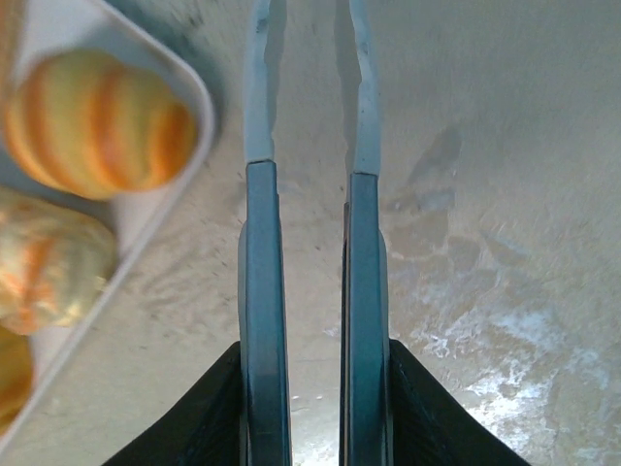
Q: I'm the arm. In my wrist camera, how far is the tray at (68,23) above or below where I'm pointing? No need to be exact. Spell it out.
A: eight centimetres up
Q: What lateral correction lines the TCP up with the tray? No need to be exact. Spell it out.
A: fourteen centimetres left
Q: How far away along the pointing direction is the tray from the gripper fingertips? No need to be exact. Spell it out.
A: sixteen centimetres
